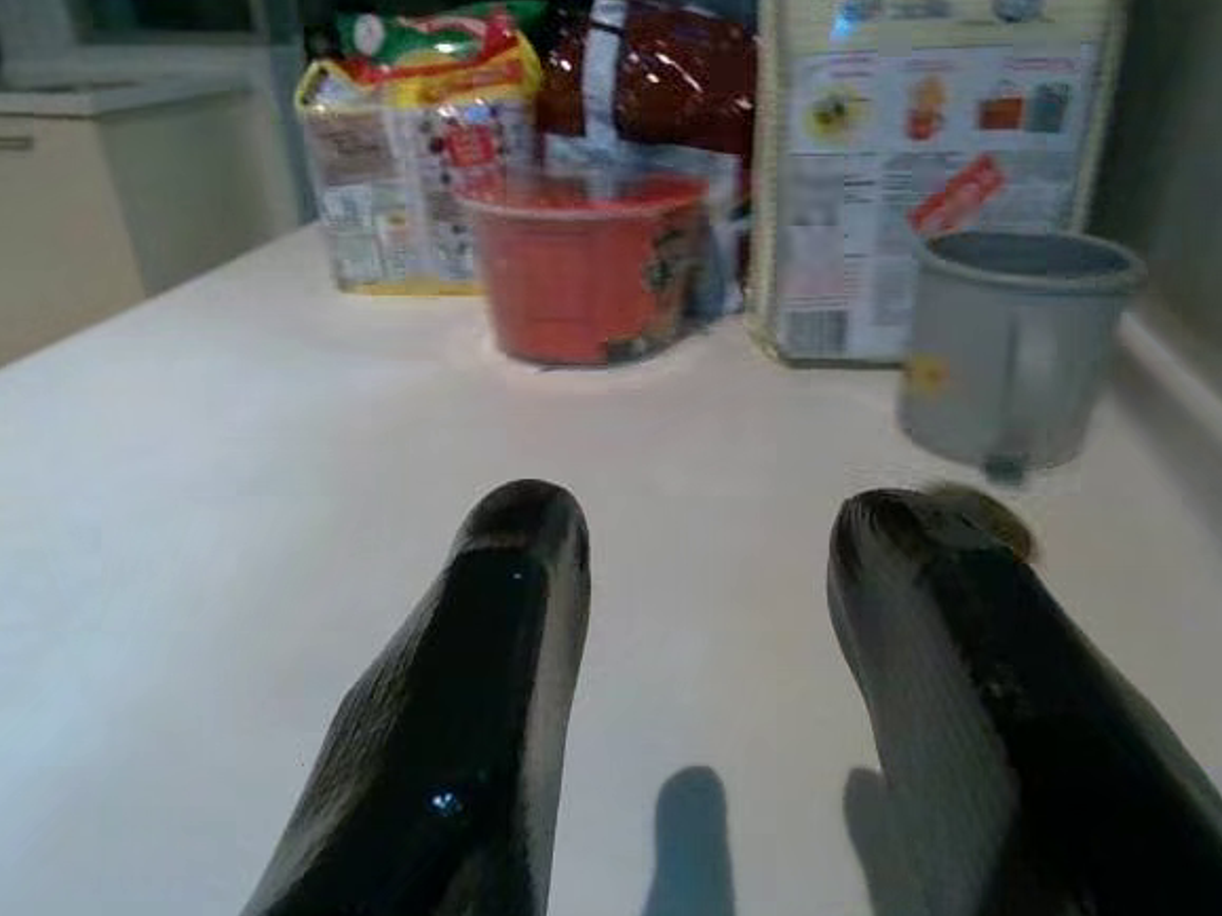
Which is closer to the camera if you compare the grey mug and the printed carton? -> grey mug
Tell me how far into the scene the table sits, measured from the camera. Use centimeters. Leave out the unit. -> 32.3
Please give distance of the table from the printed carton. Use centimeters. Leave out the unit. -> 33.5
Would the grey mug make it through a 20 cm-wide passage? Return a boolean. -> True
